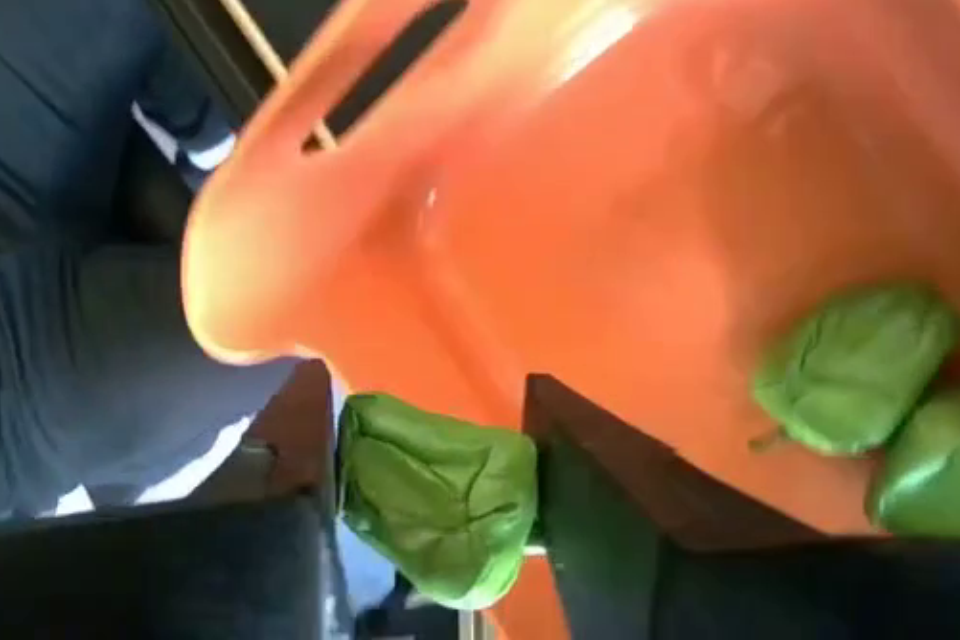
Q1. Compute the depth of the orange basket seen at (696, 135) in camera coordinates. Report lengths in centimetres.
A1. 14.8 centimetres from the camera.

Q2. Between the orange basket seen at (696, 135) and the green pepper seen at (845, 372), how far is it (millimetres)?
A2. Just about 65 millimetres.

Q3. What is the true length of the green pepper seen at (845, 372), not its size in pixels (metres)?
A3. I'd say 0.045 metres.

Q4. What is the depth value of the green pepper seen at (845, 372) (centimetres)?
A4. About 14.1 centimetres.

